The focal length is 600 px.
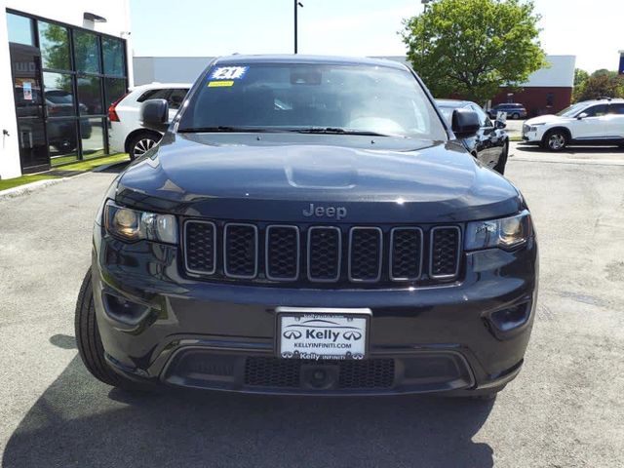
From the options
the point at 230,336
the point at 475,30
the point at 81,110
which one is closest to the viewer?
the point at 230,336

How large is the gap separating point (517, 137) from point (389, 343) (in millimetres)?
24947

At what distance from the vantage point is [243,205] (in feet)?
7.00

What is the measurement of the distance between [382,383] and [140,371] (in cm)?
90

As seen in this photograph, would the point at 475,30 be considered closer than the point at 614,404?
No

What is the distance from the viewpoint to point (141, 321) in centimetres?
217

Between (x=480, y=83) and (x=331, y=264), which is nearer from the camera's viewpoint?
(x=331, y=264)

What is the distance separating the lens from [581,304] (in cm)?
445

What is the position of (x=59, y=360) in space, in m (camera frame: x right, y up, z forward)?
(-1.39, -0.70, 3.30)

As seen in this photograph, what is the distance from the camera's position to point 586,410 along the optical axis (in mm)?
2865

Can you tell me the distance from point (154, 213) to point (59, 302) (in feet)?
7.99

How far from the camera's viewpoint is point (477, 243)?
2.22m

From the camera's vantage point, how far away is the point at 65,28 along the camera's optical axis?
12.3 meters

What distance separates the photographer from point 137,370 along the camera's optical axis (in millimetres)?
2248

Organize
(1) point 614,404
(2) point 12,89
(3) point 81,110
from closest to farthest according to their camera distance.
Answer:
(1) point 614,404
(2) point 12,89
(3) point 81,110

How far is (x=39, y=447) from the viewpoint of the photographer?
2.46m

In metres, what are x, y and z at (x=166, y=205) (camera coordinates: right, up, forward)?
(-0.53, 0.11, 2.19)

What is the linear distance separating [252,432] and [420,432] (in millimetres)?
741

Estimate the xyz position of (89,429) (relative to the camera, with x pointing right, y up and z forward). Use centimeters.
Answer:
(-97, -85, 260)

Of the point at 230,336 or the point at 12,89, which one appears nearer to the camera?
the point at 230,336

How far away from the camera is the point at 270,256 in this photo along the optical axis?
2.14m

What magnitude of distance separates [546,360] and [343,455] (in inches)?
61.7

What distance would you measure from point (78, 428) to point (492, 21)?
3235 centimetres
